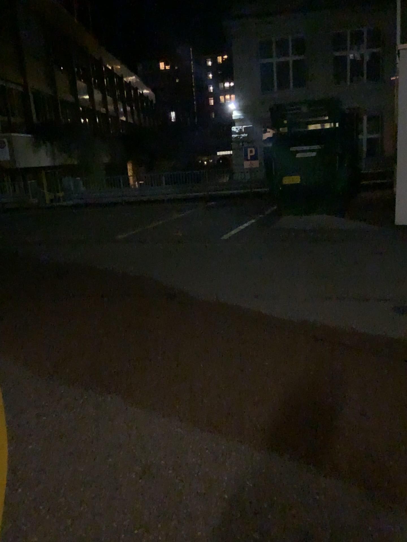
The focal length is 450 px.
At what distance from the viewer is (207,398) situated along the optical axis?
9.72ft

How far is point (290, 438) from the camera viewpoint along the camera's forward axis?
2459mm

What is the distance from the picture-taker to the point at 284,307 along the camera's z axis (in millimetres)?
4766

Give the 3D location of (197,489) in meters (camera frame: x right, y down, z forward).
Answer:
(-0.03, 1.05, 2.12)

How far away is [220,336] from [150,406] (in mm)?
1270

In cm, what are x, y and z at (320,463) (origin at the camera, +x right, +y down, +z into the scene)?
(58, 98, 224)

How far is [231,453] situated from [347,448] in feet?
1.98

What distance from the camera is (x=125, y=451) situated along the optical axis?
96.3 inches

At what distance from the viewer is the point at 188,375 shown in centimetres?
331

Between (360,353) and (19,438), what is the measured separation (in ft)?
8.14

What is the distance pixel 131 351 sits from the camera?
12.4 ft

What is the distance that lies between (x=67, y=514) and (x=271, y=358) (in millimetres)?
1953

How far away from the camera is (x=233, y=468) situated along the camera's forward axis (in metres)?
2.26

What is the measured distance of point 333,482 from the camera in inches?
82.7

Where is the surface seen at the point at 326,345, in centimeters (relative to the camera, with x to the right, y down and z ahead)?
(102, 66, 374)

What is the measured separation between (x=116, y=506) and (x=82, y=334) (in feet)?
7.80

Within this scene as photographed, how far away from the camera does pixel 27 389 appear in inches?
127
